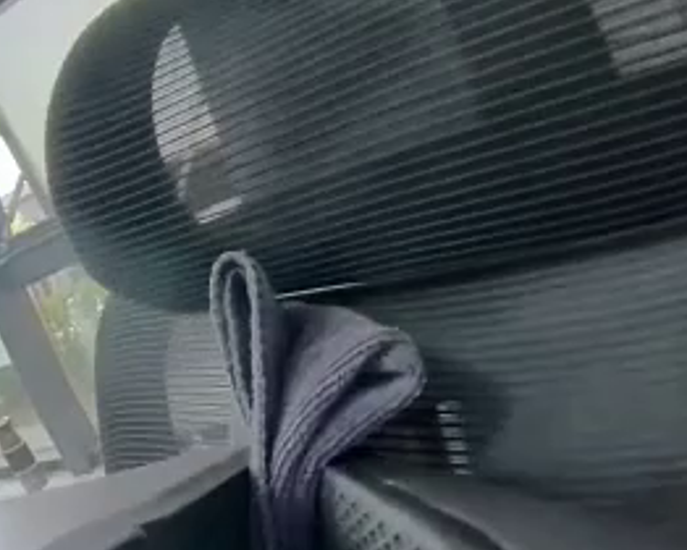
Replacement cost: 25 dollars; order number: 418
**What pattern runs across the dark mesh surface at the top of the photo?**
thin parallel lines

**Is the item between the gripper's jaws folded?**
Yes, it's folded.

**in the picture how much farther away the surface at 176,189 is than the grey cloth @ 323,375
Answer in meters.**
0.039 metres

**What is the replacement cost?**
The replacement cost is 25 dollars.

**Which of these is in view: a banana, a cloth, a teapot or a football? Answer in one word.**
Cloth

